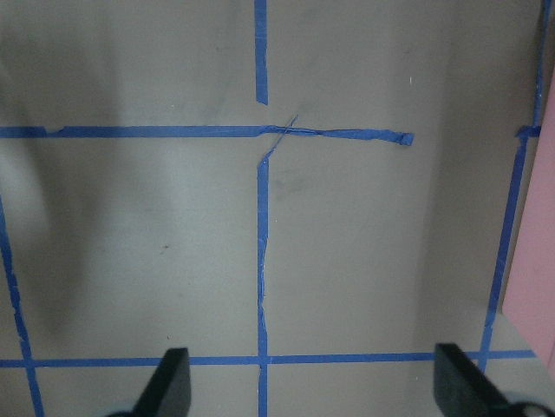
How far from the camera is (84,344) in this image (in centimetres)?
41.5

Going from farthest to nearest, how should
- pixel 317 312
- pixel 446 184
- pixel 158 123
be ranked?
pixel 317 312 → pixel 446 184 → pixel 158 123

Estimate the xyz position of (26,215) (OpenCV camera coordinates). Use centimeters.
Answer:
(-23.5, 0.6, 37.3)

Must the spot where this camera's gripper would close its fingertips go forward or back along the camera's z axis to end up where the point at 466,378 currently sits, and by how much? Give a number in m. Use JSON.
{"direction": "back", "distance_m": 0.040}

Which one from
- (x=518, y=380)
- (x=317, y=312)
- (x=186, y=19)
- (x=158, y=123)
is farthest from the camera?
(x=518, y=380)

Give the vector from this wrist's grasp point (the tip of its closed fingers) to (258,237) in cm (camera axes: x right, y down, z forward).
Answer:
(-3.1, -3.0, 22.8)

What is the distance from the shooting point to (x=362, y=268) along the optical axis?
400mm

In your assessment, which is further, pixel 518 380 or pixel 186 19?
pixel 518 380

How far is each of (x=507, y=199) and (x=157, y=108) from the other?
0.336 meters

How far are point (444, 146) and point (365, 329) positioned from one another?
19.9 cm

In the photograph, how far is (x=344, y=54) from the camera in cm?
34.4

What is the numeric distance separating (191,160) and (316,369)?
25.5cm

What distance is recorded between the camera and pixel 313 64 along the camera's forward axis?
0.345 m

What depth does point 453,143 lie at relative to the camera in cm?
36.9

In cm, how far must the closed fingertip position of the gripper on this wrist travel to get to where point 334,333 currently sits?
27.4

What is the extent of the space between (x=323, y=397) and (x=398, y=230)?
8.03 inches

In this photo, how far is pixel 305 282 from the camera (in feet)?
1.323

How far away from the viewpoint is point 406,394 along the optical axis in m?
0.446

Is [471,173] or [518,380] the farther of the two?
[518,380]

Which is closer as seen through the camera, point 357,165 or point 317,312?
point 357,165

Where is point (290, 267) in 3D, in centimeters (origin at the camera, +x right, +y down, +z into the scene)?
(1.1, 5.8, 39.8)

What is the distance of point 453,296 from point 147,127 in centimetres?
34.1

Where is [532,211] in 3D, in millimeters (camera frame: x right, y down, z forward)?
(233, 3, 371)

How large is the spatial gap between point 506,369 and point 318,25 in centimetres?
40.7

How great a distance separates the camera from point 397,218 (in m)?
0.387

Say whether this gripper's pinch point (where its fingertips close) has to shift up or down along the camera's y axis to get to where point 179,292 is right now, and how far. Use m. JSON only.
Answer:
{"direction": "down", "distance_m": 0.026}

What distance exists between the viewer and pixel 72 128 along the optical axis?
1.160 ft
